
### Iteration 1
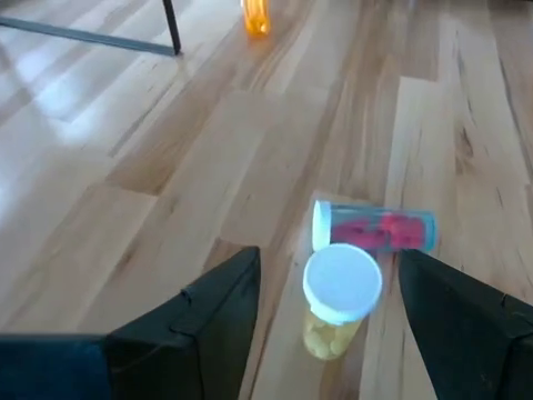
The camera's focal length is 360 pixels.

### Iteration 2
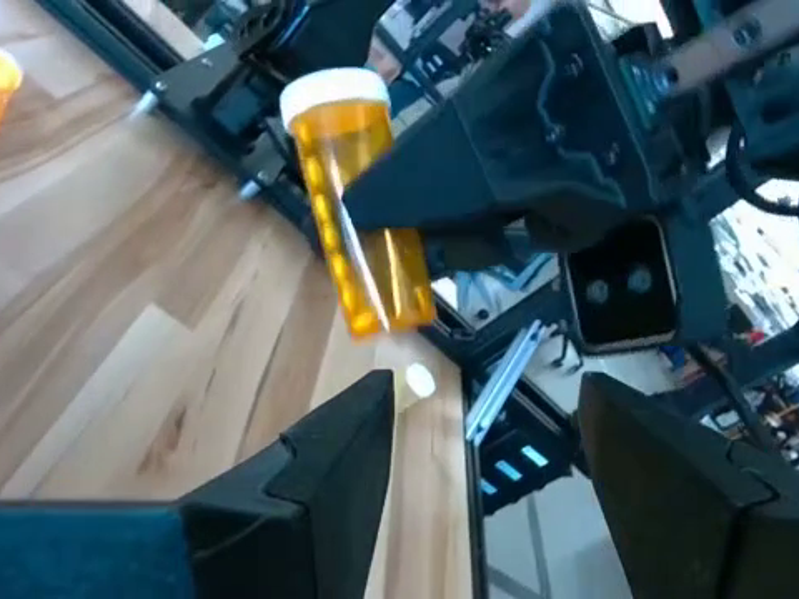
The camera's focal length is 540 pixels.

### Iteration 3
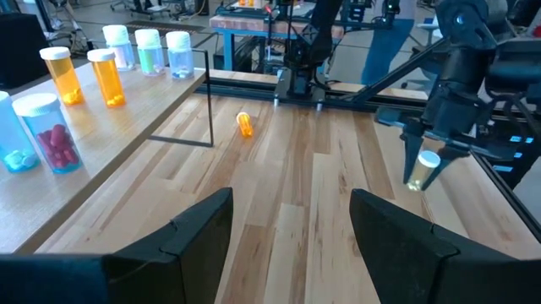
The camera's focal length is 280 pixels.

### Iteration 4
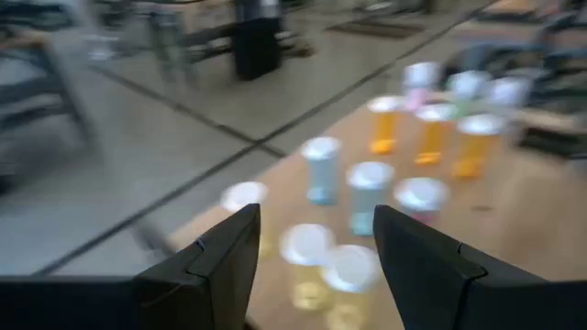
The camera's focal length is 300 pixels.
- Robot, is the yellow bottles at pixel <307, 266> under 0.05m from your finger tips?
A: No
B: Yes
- A
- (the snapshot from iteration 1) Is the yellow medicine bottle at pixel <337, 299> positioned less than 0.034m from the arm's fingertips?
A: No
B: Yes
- B
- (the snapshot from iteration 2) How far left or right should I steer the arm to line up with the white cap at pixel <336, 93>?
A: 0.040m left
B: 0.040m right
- A
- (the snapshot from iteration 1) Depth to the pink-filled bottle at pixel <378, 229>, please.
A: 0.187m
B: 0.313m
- A
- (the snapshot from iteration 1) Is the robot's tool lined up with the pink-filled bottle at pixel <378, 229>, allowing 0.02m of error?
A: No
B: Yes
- A
